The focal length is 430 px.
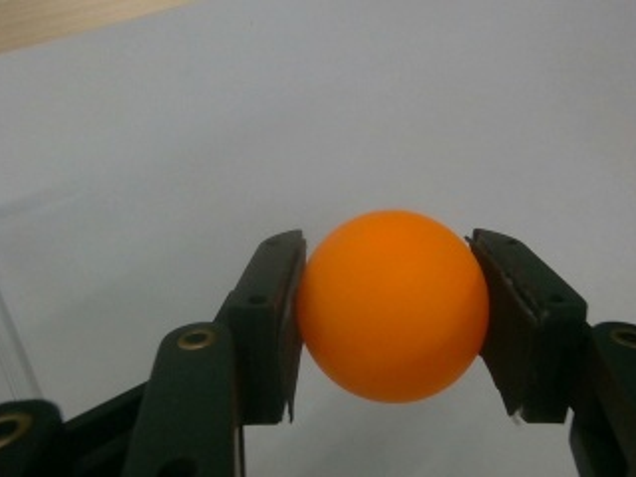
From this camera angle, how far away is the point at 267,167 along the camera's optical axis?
230mm

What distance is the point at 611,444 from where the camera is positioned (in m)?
0.059

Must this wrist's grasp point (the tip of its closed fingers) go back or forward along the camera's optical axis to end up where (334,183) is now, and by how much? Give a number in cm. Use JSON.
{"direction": "forward", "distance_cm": 11.6}

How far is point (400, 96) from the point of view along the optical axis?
267 mm

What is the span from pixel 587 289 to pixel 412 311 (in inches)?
7.35

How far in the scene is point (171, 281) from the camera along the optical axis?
0.194m

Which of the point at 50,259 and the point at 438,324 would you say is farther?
the point at 50,259

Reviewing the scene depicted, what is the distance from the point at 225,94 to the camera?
25.4cm

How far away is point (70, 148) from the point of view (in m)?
0.225

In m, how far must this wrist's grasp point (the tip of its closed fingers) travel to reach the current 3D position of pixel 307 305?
0.036

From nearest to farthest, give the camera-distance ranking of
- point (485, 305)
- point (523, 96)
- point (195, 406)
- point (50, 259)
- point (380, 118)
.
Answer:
point (195, 406)
point (485, 305)
point (50, 259)
point (380, 118)
point (523, 96)

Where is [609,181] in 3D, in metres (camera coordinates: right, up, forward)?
(0.175, 0.034, 0.246)

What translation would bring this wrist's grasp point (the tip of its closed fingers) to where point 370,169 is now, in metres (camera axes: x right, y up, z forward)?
(0.012, 0.045, 0.123)

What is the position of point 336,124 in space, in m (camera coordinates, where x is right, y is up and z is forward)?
(0.011, 0.066, 0.250)

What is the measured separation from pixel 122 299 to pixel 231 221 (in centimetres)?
5.8

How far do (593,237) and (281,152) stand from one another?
176 millimetres

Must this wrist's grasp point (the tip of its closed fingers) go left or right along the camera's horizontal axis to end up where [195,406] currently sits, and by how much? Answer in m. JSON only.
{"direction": "left", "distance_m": 0.033}

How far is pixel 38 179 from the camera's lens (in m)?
0.214

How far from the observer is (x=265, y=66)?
0.269 metres

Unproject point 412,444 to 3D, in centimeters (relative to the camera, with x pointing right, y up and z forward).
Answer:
(3.7, -8.1, 16.7)

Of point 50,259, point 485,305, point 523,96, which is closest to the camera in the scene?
point 485,305

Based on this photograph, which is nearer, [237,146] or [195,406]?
[195,406]

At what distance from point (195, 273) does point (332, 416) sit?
86 mm

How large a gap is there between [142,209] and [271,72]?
118 millimetres

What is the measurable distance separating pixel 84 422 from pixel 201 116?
206 mm

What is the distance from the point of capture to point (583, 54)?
0.309 meters

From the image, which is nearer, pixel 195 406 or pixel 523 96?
pixel 195 406
